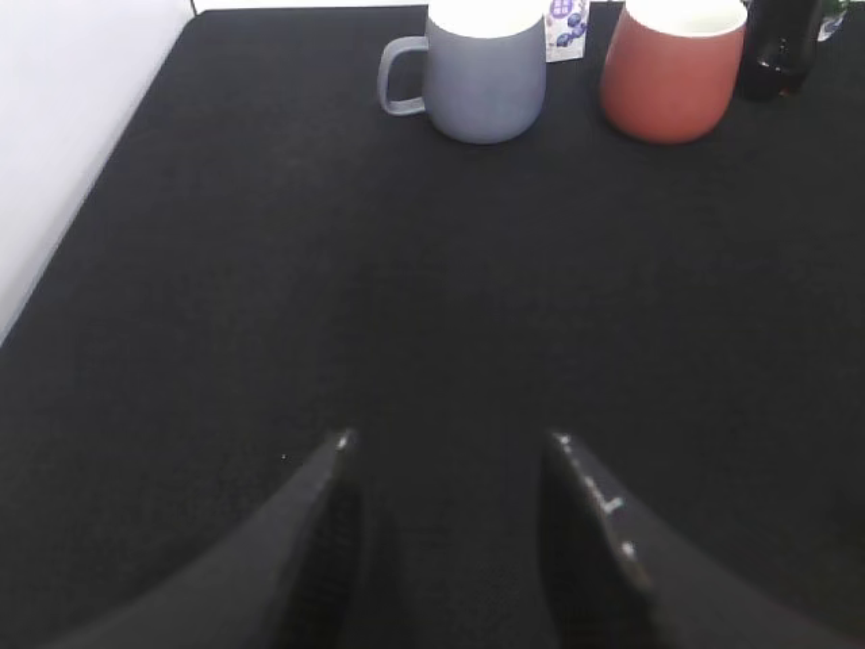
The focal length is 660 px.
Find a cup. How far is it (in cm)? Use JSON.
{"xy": [668, 80], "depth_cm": 42.9}
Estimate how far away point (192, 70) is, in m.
0.547
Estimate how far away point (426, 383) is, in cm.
33.8
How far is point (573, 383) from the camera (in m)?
0.336
